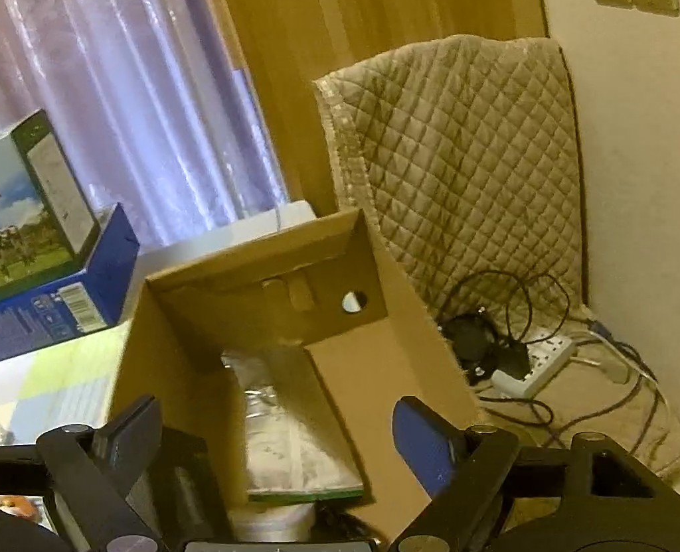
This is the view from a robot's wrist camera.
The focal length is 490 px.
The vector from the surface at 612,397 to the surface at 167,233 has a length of 1.42 m.
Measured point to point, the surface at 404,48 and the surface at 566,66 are 0.29 m apart.
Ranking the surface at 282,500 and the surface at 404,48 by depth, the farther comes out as the surface at 404,48.
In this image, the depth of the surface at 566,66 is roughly 0.72 m.
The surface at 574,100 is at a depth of 0.74 m.
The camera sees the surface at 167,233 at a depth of 1.63 m.
